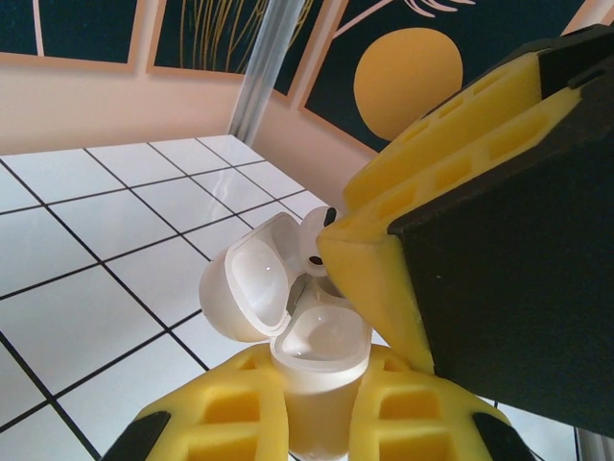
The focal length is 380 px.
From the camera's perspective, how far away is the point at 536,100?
0.093m

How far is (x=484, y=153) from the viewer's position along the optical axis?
0.216ft

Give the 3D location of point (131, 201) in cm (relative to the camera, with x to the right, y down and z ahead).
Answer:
(-21.2, -3.8, 46.2)

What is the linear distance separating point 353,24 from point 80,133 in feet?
1.497

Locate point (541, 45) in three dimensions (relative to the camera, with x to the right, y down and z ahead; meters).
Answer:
(0.062, -0.049, 0.098)

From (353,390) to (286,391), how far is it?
0.013m

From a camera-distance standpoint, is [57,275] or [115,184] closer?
[57,275]

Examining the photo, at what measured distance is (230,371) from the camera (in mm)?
75

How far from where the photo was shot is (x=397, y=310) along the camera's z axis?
0.238ft

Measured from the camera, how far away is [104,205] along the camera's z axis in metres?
0.435

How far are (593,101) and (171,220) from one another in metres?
0.460

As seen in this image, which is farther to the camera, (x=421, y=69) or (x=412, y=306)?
(x=421, y=69)

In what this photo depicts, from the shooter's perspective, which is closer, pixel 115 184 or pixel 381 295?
pixel 381 295

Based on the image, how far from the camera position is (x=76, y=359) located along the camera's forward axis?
0.940 ft

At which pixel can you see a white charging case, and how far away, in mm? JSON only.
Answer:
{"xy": [324, 338], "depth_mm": 86}

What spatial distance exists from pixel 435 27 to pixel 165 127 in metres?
0.454

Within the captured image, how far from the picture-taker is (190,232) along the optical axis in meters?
0.460

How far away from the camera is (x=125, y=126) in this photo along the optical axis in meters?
0.562
